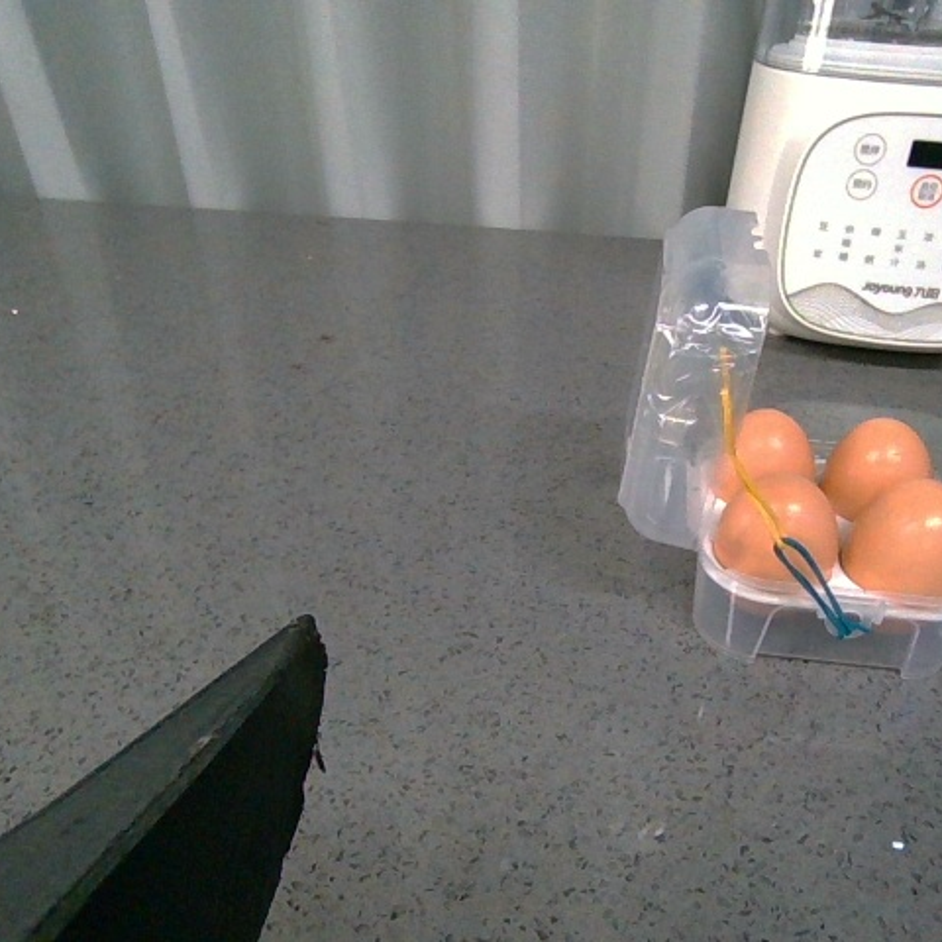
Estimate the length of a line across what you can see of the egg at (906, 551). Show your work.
True size ≈ 4.2 cm
Opposite edges: (903, 592), (914, 479)
Apparent size = √((914 − 903)² + (592 − 479)²) = 114 px
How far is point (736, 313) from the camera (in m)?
0.236
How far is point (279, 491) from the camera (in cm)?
36.7
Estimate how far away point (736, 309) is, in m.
0.236
